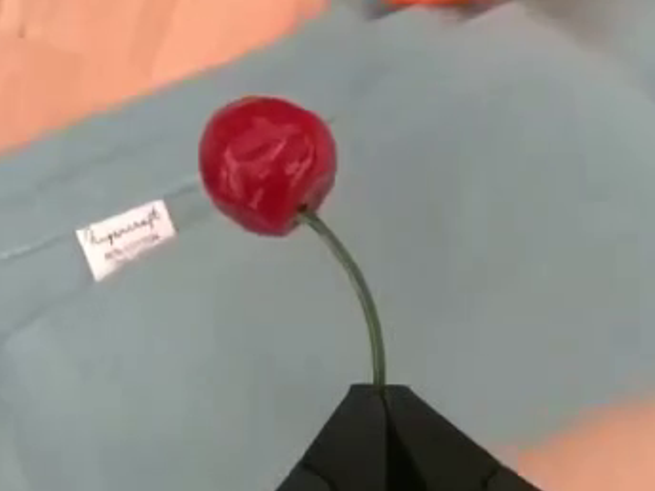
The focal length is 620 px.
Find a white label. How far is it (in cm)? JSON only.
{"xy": [130, 233], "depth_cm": 17.2}
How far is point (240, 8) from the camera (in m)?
0.17
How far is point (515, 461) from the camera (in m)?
0.17
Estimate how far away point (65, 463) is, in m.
0.17
